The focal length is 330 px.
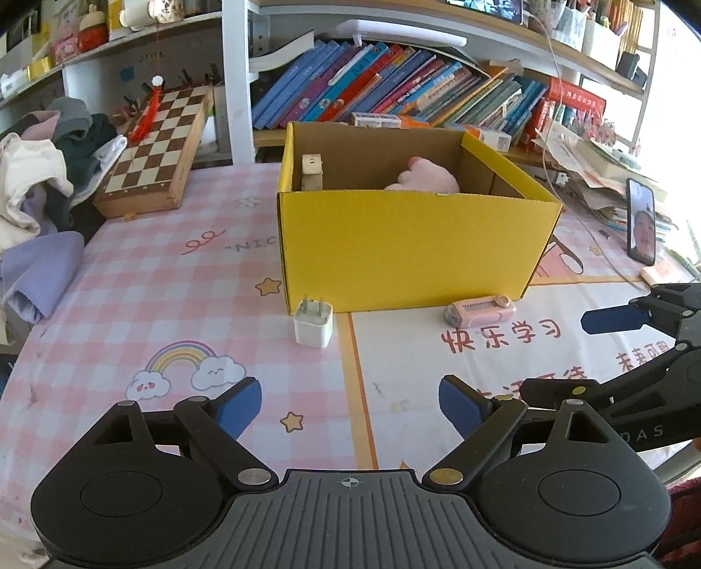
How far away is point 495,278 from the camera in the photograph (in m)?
0.282

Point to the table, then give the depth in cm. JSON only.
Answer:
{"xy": [131, 280], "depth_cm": 30.3}

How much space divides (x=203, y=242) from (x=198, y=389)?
200mm

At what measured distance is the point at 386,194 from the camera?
0.689 feet

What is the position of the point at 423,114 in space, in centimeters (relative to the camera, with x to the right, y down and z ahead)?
(14.5, -38.4, 58.2)

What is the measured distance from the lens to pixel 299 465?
19.0cm

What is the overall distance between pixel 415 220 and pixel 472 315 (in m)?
0.105

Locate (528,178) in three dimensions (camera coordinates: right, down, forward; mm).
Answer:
(173, -121, 271)

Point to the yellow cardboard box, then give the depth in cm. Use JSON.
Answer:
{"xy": [407, 250], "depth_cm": 24.6}

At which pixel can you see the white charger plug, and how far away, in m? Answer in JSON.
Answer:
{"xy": [313, 324], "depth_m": 0.241}

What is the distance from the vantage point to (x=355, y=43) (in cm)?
43.6

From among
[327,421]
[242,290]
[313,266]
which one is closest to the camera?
[327,421]

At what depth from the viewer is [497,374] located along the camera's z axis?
248mm

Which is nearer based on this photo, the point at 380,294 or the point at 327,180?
the point at 380,294

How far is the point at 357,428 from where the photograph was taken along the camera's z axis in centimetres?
21.2

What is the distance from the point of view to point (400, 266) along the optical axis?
10.13 inches

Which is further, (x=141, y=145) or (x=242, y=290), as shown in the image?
(x=141, y=145)

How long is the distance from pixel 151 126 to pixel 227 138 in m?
0.167

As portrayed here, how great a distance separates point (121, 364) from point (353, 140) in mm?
355

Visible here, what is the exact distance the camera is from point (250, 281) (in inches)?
12.27
